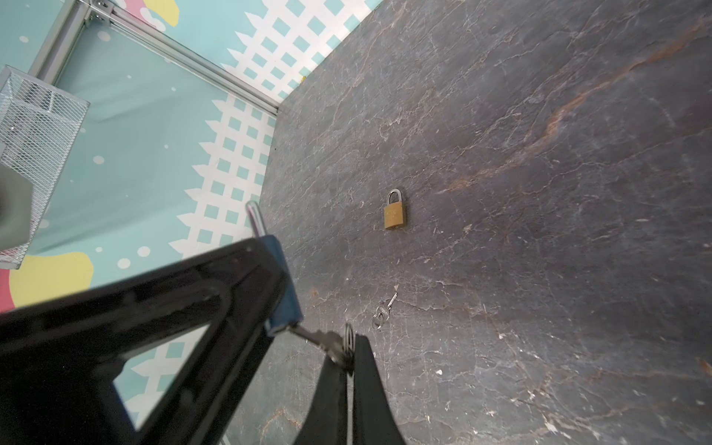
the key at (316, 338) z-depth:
91 millimeters
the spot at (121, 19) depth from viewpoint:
538 millimeters
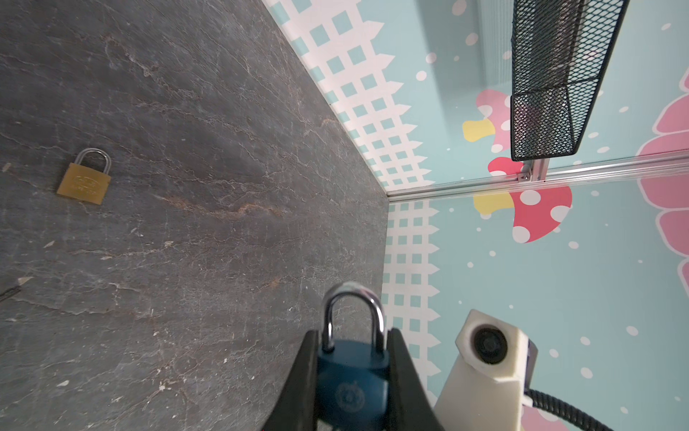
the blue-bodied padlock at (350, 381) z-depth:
69 millimeters
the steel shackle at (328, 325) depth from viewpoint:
83 millimeters
